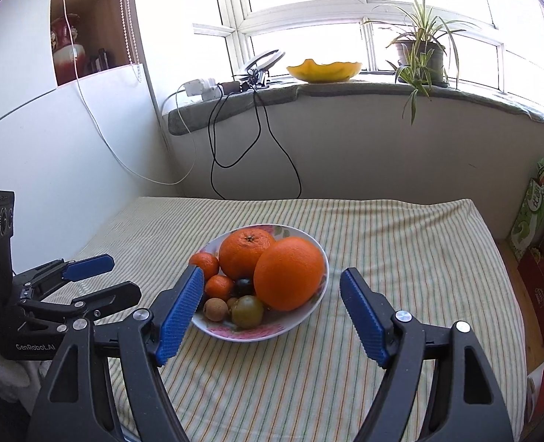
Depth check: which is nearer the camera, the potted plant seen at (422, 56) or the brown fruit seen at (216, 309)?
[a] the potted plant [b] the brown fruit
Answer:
b
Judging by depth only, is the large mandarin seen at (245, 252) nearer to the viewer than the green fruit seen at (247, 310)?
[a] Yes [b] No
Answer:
b
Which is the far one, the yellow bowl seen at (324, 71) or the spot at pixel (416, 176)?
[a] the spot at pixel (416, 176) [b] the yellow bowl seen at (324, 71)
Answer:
a
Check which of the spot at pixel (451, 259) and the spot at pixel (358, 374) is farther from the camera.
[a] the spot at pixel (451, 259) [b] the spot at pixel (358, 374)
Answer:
a
